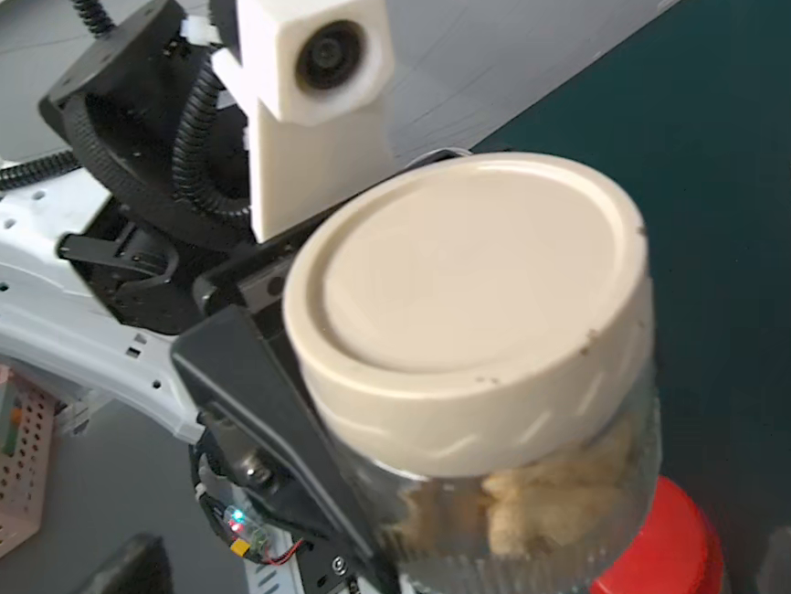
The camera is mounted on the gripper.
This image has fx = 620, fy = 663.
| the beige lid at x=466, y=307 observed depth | 0.123 m |
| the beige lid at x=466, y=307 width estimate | 0.068 m |
